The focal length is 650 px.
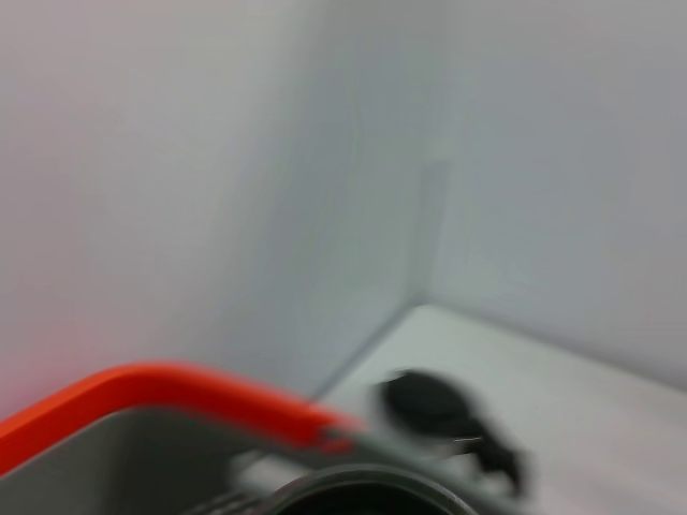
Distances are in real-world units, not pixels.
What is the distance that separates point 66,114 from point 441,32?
47.6 cm

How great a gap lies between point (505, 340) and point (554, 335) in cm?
8.0

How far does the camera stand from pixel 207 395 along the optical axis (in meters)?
0.361

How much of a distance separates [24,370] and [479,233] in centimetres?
66.0

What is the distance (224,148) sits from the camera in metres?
0.401

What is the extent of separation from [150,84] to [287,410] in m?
0.183

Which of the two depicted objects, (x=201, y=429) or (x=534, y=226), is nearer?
(x=201, y=429)

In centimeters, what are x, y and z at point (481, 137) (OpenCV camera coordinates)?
(18.4, -15.8, 83.3)

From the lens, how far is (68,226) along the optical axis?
1.022 feet

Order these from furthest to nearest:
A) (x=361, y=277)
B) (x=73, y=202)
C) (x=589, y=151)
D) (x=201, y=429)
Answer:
(x=589, y=151)
(x=361, y=277)
(x=201, y=429)
(x=73, y=202)

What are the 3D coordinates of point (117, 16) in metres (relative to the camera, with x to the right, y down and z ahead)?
(-0.100, -0.112, 0.302)

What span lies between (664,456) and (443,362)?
24.2cm

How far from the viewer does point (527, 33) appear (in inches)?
30.32

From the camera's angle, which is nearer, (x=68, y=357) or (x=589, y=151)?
(x=68, y=357)

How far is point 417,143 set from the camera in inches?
27.88

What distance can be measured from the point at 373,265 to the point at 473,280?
0.822 feet

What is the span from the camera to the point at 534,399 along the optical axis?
0.720 meters

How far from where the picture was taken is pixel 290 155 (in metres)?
0.473

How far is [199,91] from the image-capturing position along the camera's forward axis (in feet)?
1.198

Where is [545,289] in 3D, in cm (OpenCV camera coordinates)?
(27.3, 3.6, 85.7)

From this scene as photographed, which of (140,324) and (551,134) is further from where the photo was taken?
(551,134)

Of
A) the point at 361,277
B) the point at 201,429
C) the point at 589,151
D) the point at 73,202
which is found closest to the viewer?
the point at 73,202

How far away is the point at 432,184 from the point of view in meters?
0.798
